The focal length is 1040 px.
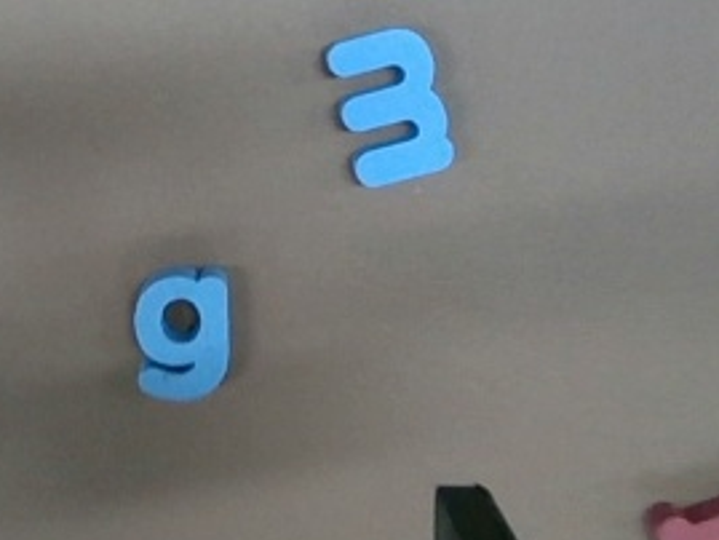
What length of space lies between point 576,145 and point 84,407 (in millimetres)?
141

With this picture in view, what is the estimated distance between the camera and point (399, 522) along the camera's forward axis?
11.36 inches

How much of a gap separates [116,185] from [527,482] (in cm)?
13.3

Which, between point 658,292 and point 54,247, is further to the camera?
point 658,292

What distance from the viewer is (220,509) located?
282 millimetres

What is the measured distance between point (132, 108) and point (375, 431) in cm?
10.5

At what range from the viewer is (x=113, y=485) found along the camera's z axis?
0.908 feet

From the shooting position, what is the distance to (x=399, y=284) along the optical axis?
0.880 feet

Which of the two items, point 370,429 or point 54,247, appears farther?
point 370,429

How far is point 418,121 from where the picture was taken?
0.814ft

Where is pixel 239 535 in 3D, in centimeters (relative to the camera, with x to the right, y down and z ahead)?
(-3.3, 7.0, 28.5)

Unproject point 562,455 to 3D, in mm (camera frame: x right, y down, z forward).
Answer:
(51, 47, 287)

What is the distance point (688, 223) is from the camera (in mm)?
272

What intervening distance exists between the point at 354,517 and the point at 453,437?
0.03m

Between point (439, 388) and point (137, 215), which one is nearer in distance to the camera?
point (137, 215)

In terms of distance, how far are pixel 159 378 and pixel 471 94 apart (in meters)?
0.10

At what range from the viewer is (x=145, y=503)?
0.28m

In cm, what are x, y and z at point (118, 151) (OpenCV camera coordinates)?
(-5.9, -2.9, 24.9)

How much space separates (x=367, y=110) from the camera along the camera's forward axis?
0.806ft

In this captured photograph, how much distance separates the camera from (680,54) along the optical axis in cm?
25.8

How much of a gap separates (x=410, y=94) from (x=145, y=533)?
0.447 ft
